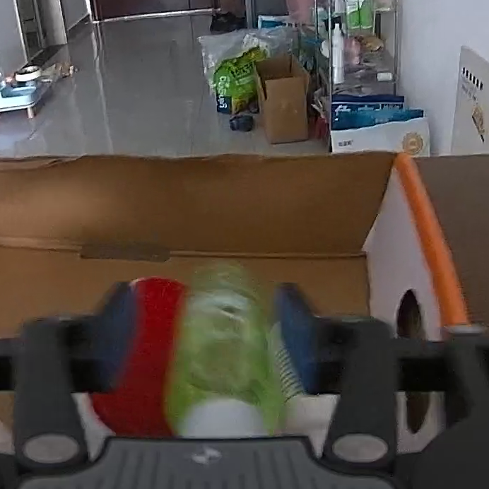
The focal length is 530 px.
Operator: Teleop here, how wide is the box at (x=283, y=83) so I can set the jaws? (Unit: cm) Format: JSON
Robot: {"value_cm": 18.7}
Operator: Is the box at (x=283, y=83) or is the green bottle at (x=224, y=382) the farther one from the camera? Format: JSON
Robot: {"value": "box"}
